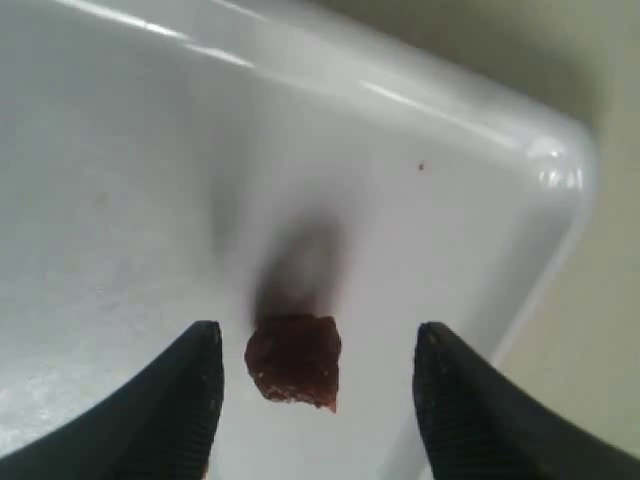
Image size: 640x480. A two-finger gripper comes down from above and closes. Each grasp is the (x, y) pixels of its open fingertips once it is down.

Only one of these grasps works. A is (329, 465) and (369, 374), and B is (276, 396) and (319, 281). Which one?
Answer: B

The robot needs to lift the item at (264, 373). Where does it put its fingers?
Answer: [[210, 380], [363, 306]]

